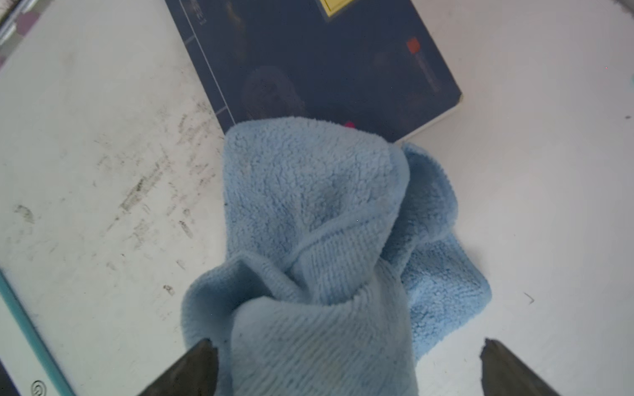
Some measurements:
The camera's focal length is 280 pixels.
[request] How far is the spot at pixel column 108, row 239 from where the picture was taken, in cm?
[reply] Its depth is about 21 cm.
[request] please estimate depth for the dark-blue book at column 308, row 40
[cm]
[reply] Looks like 16 cm.
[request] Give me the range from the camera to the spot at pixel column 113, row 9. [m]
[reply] Roughly 0.21 m.
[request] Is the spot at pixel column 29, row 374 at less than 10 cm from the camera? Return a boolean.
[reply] False
